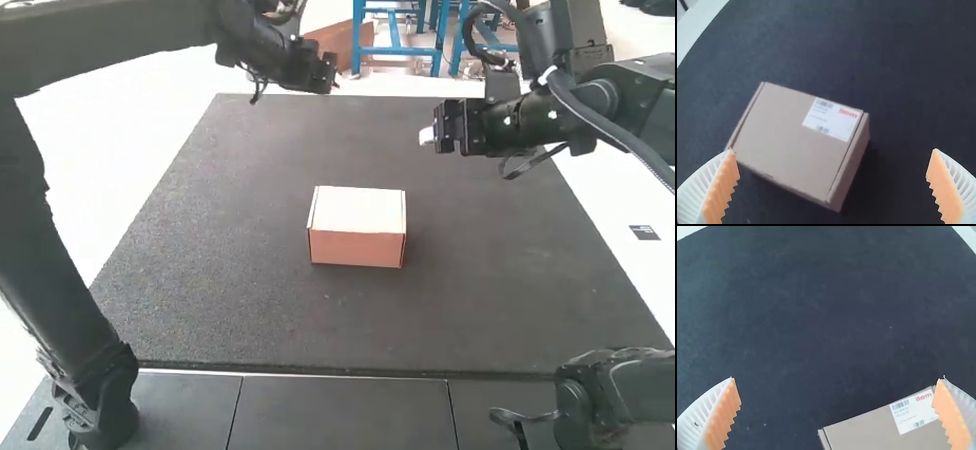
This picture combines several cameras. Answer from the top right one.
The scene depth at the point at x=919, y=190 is 0.362 m.
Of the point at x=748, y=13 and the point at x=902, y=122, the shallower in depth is the point at x=902, y=122.
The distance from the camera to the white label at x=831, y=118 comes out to 0.342 m.
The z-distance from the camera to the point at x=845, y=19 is 0.564 m.
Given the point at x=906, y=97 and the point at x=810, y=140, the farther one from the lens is the point at x=906, y=97.
